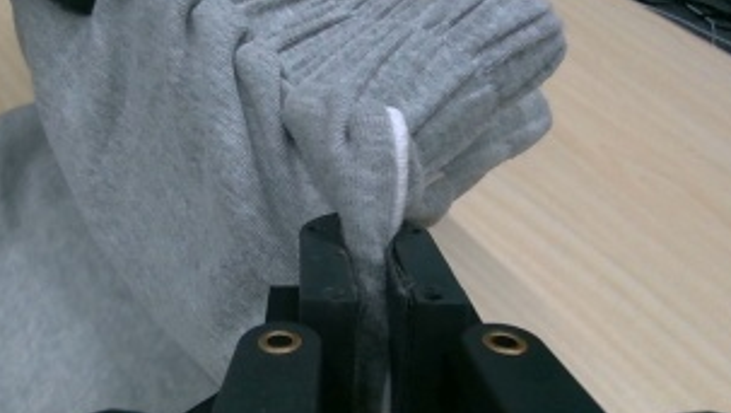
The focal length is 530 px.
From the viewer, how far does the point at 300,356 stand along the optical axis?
6.5cm

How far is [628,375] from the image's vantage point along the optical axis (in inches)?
8.28

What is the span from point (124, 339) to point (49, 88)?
0.086 metres

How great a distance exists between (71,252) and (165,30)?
11.2cm

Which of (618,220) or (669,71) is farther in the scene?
(669,71)

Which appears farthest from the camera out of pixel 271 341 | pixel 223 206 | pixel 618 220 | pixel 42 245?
pixel 618 220

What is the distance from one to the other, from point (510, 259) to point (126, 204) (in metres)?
0.162

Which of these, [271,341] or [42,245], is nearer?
[271,341]

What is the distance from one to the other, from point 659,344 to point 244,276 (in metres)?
0.188

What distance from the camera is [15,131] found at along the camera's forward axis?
218 mm

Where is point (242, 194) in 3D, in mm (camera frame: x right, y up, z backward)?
(-26, 2, -107)

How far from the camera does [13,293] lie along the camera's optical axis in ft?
0.570

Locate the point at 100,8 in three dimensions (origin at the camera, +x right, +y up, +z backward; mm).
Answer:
(-76, 57, -145)

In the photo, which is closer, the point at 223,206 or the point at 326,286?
the point at 326,286

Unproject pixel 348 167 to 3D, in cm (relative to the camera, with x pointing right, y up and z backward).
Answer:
(-0.3, 0.7, -9.8)

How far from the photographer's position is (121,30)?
140 millimetres

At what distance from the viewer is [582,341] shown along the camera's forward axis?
0.708ft

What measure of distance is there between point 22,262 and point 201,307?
10.7 centimetres

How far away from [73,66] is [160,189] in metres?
0.058

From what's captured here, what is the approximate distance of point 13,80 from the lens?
243 millimetres

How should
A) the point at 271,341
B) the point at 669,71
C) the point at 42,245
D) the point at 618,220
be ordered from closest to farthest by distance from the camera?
the point at 271,341
the point at 42,245
the point at 618,220
the point at 669,71

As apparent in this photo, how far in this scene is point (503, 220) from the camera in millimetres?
249

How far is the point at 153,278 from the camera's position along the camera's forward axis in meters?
0.137
